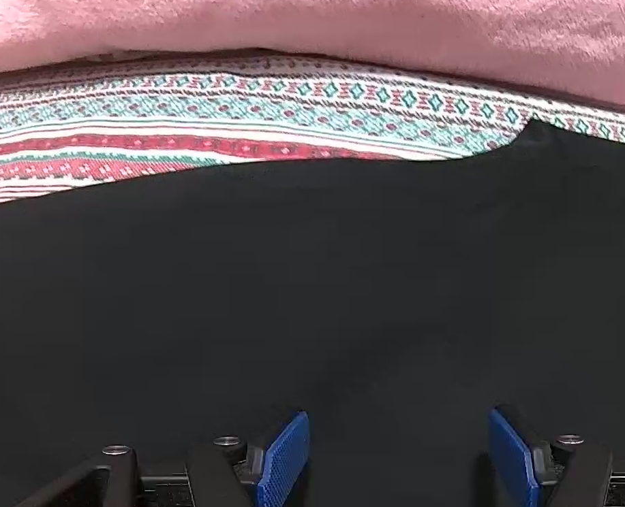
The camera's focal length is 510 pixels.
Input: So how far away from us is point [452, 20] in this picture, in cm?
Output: 31 cm or so.
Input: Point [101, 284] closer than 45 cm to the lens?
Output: yes
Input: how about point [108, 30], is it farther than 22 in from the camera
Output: no
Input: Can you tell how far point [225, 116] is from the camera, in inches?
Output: Around 12 in.
